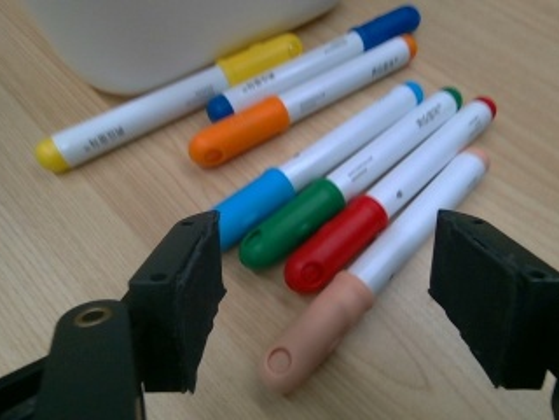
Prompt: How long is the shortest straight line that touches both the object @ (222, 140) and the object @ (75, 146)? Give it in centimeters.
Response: 1.9 centimeters

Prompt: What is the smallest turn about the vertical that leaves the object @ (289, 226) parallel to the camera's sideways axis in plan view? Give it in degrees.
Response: 41 deg

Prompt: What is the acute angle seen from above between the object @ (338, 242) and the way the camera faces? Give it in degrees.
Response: 45 deg

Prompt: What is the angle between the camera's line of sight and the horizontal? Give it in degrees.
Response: 62 deg

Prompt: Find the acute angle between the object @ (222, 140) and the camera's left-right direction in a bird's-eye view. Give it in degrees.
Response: 35 deg

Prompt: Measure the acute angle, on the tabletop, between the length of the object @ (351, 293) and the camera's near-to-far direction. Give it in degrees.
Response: 42 deg

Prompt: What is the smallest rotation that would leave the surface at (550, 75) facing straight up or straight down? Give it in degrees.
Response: 0 deg

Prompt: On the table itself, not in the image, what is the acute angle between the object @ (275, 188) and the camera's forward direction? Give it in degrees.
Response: 47 deg

